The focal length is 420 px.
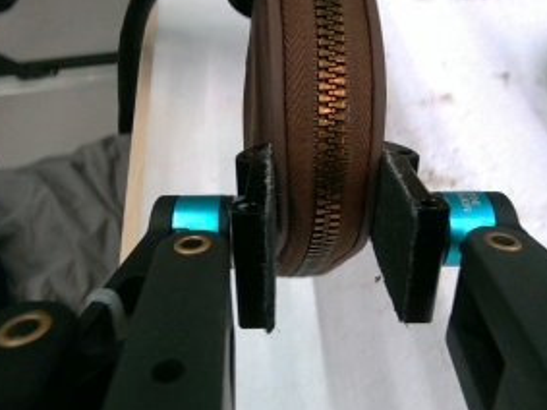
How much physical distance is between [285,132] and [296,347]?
123 mm

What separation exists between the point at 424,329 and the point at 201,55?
0.871ft

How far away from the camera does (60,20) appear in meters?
1.53

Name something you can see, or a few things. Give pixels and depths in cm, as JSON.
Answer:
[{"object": "pouch", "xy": [316, 93], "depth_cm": 10.1}]

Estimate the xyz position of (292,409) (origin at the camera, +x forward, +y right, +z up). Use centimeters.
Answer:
(17.8, 0.8, -8.7)

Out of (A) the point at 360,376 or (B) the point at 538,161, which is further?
(B) the point at 538,161

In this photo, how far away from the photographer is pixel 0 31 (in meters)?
1.52

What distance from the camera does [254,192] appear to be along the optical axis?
91 millimetres

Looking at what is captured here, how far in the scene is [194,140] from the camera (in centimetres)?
28.2

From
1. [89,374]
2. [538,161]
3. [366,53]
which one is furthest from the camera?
[538,161]

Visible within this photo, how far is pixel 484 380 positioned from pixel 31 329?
74 mm

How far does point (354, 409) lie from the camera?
0.18m

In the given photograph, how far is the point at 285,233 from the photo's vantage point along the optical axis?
113 millimetres

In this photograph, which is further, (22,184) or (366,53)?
(22,184)

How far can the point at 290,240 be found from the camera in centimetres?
11.4

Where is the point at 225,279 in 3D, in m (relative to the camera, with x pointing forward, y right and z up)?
(0.067, -0.008, -0.012)

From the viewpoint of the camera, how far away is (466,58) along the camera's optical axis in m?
0.31

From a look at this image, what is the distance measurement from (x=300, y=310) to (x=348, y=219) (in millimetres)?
105
